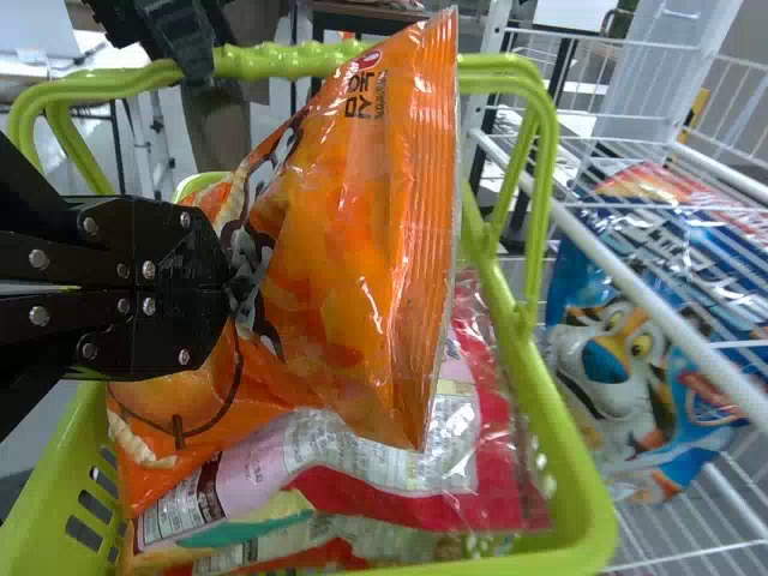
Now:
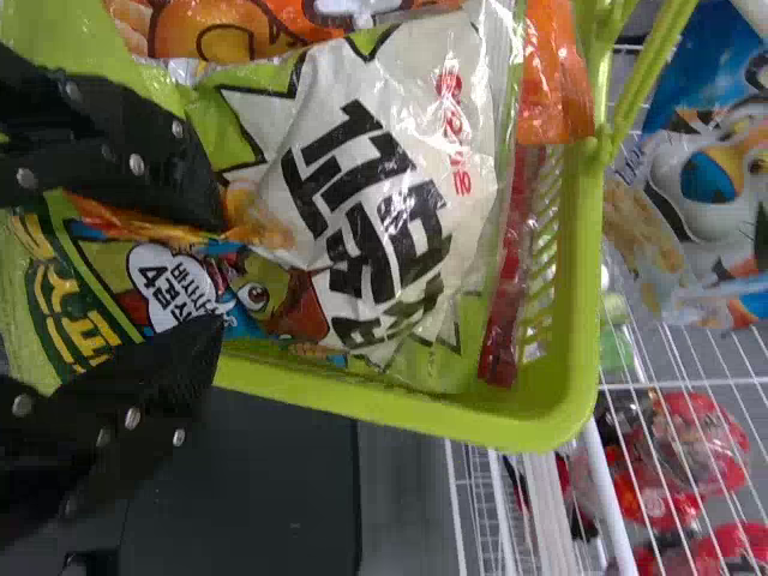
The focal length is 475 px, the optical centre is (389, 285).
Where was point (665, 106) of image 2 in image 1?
[557, 304]
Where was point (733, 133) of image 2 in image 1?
[612, 325]
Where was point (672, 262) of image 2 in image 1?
[594, 438]
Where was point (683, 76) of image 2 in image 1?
[565, 281]
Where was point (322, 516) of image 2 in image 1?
out of view
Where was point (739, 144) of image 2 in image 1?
[618, 333]
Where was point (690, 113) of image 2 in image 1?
[577, 310]
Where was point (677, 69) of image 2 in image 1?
[559, 275]
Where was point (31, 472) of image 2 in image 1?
on the gripper
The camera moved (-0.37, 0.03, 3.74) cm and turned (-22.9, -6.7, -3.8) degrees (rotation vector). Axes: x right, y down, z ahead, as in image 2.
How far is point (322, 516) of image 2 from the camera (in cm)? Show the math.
Same point in image 1: out of view, so can't triangulate
Depth by eye: about 68.2 cm
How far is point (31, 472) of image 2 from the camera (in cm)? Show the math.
Same point in image 1: it moves with the camera, so can't triangulate
Depth by eye: about 10.6 cm
